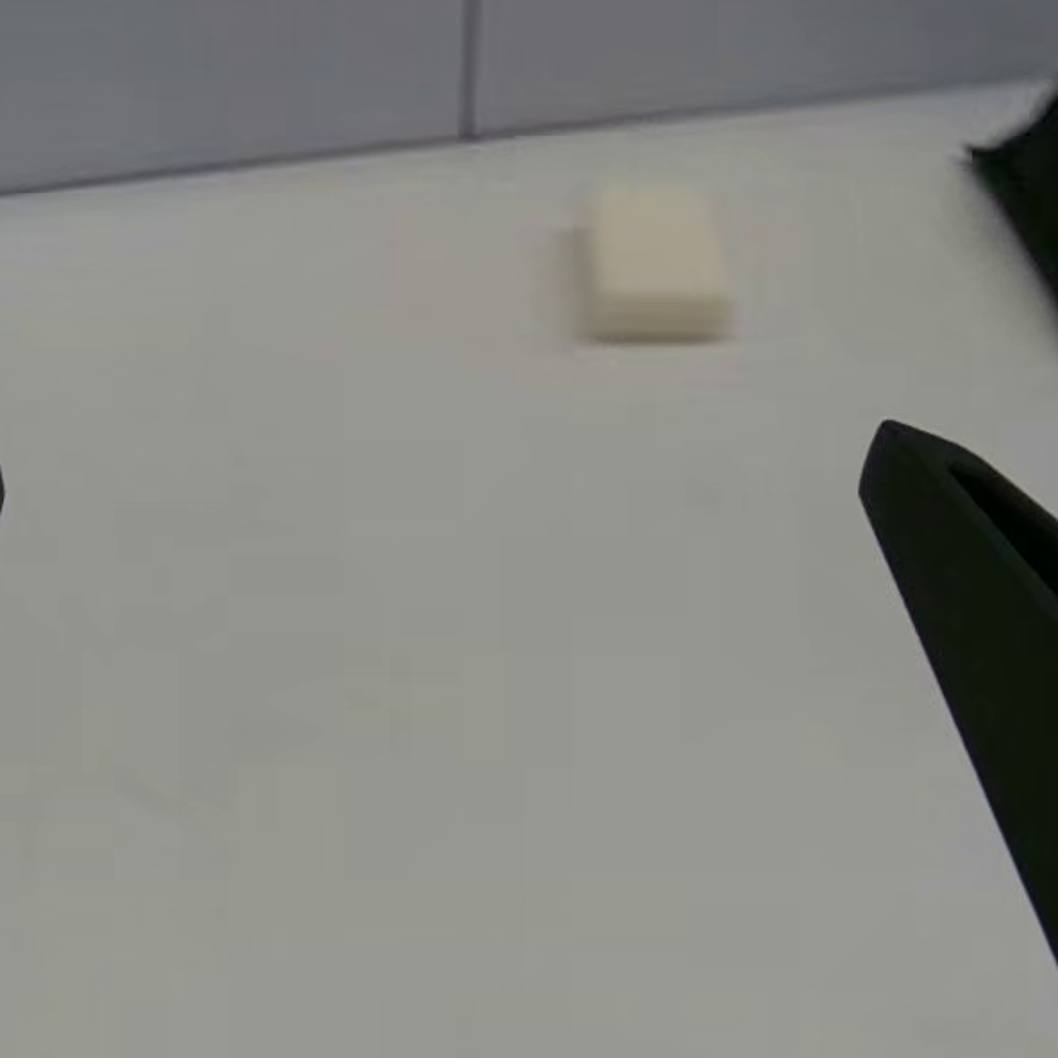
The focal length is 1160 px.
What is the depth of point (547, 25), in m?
0.576
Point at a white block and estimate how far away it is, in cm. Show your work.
Location: (656, 267)
Opposite edges: (587, 261), (721, 261)
Size in the image = 721 - 587 = 134 px
Actual size ≈ 5.8 cm
Depth = focal length · actual size / size in the image = 1160 · 5.8 / 134 = 50.2 cm
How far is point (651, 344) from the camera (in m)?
0.510
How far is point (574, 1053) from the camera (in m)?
0.323
